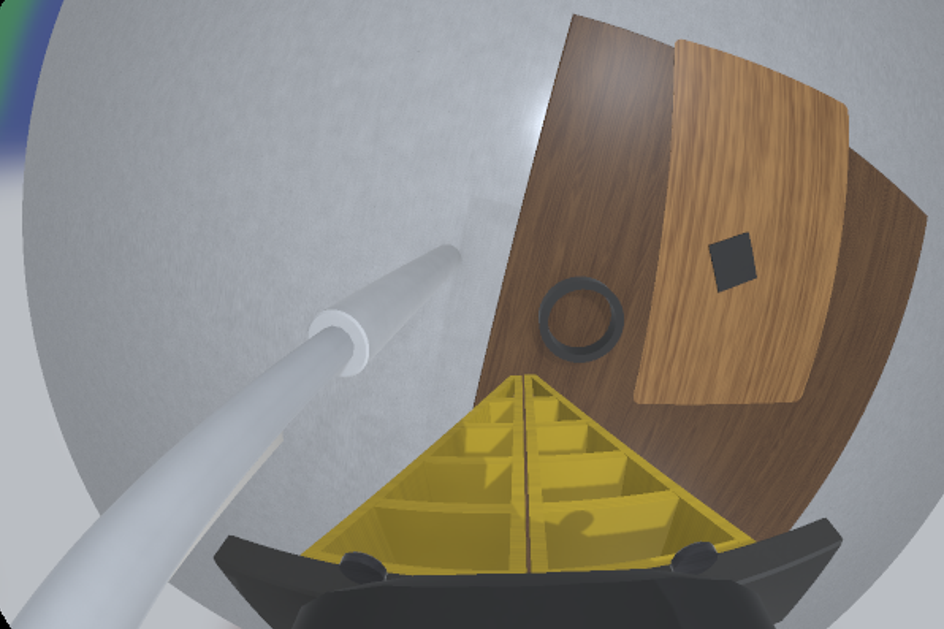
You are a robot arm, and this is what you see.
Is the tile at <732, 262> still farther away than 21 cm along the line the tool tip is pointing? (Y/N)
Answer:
Y
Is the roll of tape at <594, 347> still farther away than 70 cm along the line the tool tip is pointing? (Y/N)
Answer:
N
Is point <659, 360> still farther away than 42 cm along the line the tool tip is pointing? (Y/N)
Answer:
N
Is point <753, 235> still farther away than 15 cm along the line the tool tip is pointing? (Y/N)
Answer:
Y
